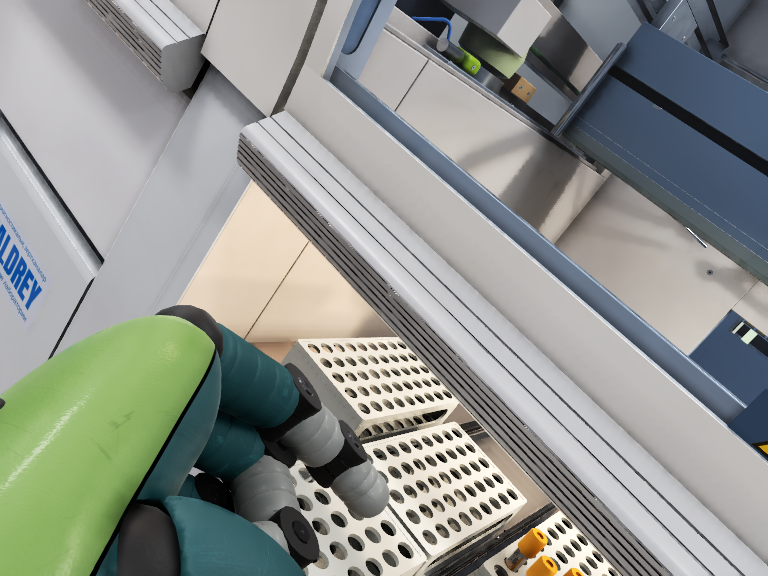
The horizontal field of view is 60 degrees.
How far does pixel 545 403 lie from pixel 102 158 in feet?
2.042

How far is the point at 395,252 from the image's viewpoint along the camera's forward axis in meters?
0.502

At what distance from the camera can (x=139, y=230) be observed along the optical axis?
736mm

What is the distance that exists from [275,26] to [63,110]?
0.404 m

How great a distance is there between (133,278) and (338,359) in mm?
253

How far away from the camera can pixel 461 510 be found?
58.1cm

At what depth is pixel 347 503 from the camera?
0.194m

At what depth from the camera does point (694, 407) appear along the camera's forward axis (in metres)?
0.396

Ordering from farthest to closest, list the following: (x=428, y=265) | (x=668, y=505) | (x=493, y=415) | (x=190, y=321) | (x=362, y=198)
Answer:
1. (x=362, y=198)
2. (x=428, y=265)
3. (x=493, y=415)
4. (x=668, y=505)
5. (x=190, y=321)

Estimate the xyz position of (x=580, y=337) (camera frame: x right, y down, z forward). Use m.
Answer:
(0.129, 0.033, 0.438)

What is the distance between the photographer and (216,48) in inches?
25.78

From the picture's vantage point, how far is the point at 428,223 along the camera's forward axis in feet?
1.668

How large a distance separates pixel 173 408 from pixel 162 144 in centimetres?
68.9

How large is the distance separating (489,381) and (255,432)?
0.941ft

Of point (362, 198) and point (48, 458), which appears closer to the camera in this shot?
point (48, 458)

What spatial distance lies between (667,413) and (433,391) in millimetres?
363

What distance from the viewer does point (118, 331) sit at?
12.2 centimetres

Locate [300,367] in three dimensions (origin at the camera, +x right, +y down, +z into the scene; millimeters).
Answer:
(-81, 77, 649)

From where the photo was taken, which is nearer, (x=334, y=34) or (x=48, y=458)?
(x=48, y=458)

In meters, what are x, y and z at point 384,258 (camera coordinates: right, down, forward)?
(0.000, -0.022, 0.498)

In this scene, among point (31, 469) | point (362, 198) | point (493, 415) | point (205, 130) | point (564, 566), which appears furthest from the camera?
point (205, 130)

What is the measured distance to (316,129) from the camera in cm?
57.6

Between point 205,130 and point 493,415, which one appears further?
point 205,130
